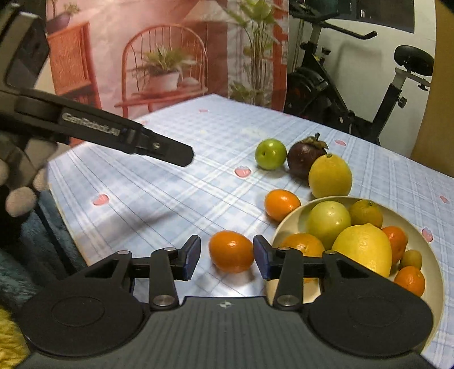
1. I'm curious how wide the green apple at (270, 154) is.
44 millimetres
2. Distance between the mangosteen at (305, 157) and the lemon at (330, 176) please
52 millimetres
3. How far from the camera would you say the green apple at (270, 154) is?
269 millimetres
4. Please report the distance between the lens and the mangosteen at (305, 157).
248 millimetres
